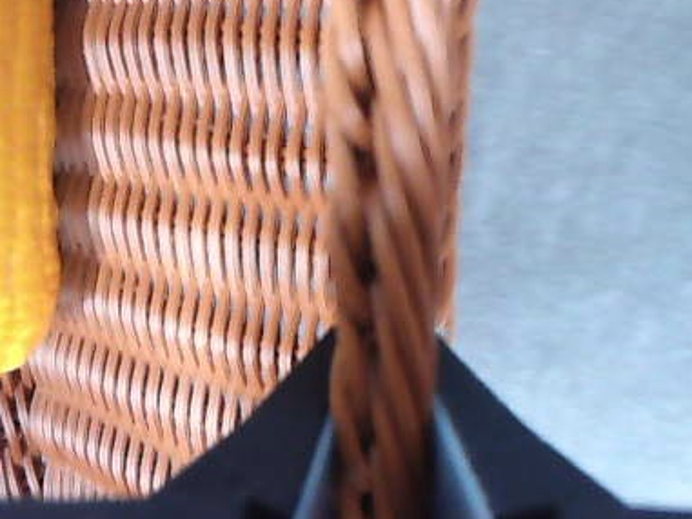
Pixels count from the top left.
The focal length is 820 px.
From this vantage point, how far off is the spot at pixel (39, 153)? 219 millimetres
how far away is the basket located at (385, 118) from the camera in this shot 93 millimetres
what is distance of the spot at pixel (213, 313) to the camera 200 millimetres
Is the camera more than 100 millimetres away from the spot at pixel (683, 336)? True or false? True
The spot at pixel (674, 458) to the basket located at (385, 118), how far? 241 millimetres
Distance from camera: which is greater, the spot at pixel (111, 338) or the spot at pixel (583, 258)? The spot at pixel (583, 258)
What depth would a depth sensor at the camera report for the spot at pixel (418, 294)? 98 millimetres
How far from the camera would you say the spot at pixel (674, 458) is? 290 millimetres
